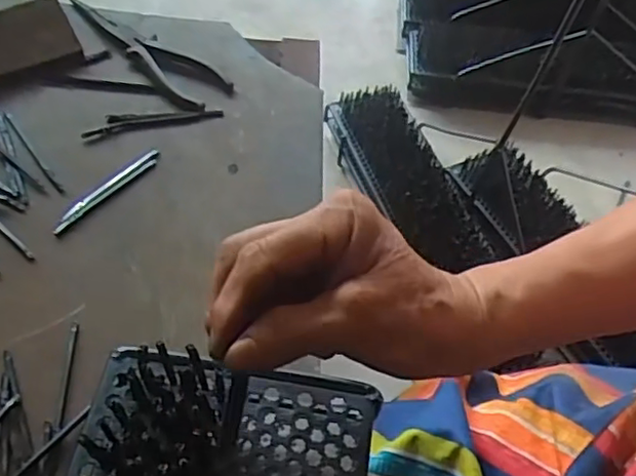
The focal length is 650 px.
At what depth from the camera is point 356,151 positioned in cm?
120.1

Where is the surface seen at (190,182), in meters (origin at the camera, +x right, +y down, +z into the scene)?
(-0.103, -0.045, 0.525)

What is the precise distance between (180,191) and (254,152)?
0.08 m

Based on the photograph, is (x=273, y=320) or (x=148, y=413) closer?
(x=273, y=320)

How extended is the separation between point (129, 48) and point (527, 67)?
0.95m

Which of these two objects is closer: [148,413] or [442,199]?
[148,413]

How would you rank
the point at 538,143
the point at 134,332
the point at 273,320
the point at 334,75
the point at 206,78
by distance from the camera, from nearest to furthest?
the point at 273,320
the point at 134,332
the point at 206,78
the point at 538,143
the point at 334,75

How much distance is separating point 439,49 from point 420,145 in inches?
14.35

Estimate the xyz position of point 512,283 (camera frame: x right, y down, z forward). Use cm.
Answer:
(8.6, 2.0, 28.6)

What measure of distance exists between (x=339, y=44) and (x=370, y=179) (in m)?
0.55

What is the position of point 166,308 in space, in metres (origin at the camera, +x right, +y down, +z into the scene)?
(-0.108, 0.050, 0.463)

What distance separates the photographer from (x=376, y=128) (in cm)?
121.7

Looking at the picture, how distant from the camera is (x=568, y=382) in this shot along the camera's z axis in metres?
0.43

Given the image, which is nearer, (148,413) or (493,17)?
(148,413)

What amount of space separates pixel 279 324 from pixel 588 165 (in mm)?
1262

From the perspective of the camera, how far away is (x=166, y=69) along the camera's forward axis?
59.8cm

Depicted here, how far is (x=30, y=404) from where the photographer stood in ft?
1.35

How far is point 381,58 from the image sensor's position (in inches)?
60.66

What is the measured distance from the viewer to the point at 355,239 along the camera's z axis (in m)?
0.26

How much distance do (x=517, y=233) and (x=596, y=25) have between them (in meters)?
0.48

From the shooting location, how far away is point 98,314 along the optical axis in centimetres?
45.3

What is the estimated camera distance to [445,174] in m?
1.16

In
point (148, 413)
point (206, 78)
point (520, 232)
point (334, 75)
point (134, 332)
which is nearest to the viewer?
point (148, 413)
